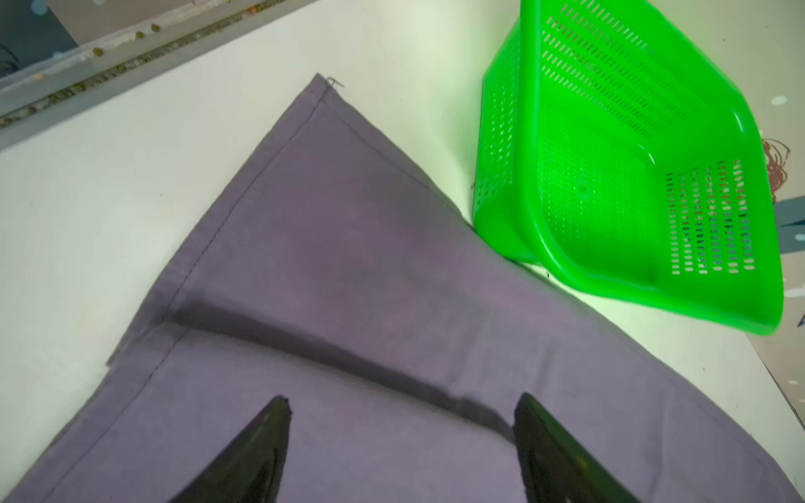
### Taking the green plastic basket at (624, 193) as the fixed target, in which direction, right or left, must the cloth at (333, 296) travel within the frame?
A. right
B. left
A

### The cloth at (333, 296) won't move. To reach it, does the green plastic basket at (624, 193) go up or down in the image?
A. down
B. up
A

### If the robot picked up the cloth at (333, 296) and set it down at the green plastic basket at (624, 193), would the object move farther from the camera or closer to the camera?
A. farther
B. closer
A

